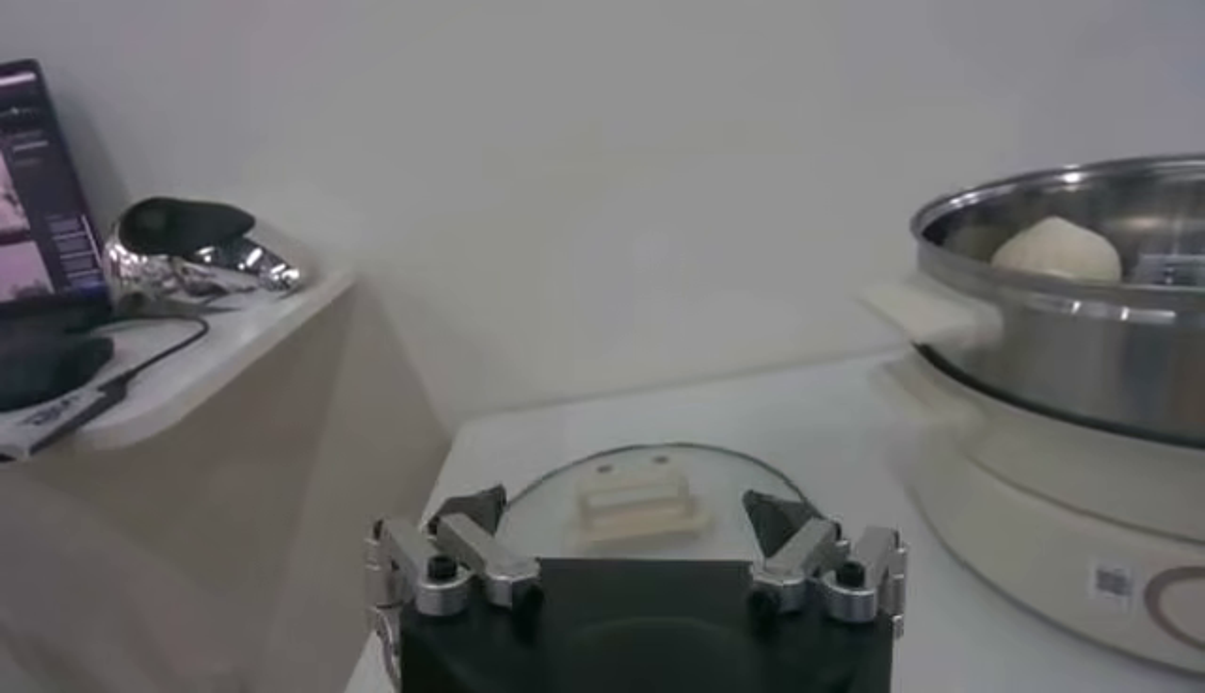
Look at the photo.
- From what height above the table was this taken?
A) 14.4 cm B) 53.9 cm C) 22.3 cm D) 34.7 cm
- D
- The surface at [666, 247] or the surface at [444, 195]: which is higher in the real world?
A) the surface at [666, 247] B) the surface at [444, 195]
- B
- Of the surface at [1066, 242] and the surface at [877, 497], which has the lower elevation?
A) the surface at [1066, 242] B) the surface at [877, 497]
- B
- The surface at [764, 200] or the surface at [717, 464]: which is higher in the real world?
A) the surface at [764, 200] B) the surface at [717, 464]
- A
